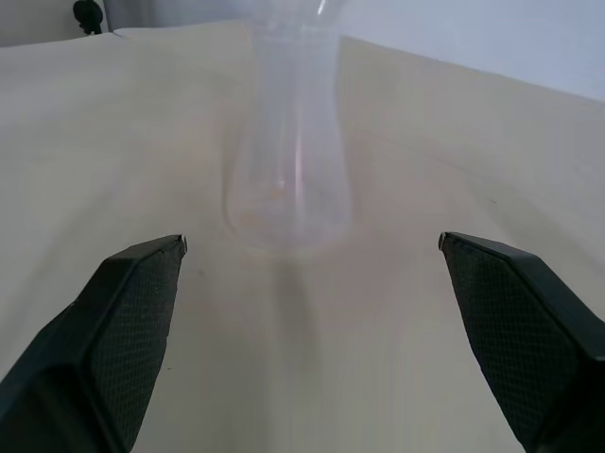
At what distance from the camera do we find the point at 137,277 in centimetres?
7.1

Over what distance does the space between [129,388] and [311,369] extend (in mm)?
127

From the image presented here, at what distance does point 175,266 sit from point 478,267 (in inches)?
2.87

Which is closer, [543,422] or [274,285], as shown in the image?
[543,422]

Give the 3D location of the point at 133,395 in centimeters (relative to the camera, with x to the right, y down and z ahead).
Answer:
(-3.0, 3.1, 6.8)

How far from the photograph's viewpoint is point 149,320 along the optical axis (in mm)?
76

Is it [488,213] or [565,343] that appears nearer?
[565,343]

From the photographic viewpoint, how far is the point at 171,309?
91 millimetres

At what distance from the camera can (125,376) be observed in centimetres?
6.5

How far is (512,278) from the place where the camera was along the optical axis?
71 millimetres

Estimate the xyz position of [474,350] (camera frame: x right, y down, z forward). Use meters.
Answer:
(0.040, 0.028, 0.084)

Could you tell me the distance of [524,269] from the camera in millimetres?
71

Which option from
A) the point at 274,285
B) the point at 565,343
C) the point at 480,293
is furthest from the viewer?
the point at 274,285

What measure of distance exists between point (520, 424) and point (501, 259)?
3.1 centimetres

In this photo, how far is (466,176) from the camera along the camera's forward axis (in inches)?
14.01

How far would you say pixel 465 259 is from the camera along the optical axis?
3.53 inches
